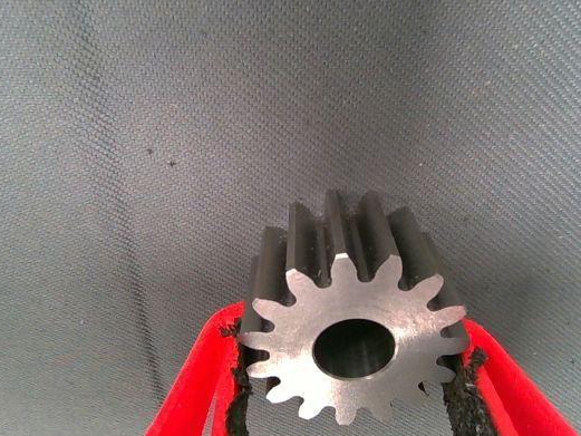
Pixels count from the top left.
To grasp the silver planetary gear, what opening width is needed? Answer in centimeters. 3.9 centimetres
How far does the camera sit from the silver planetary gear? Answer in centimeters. 7.3 centimetres
